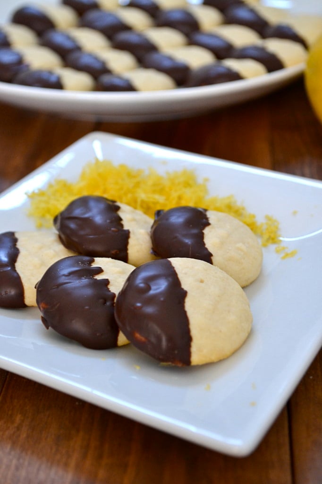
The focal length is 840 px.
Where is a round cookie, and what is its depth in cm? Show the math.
Position in the image: (183, 312)
Edges: (116, 299), (250, 324)
Size in the image = sqrt((250 - 116)**2 + (324 - 299)**2) = 136 px
Real size ~ 5.0 cm
Depth = focal length * real size / size in the image = 840 * 5.0 / 136 = 30.9 cm
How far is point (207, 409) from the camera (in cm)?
28.1
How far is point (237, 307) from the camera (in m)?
0.32
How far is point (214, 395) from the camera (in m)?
0.29
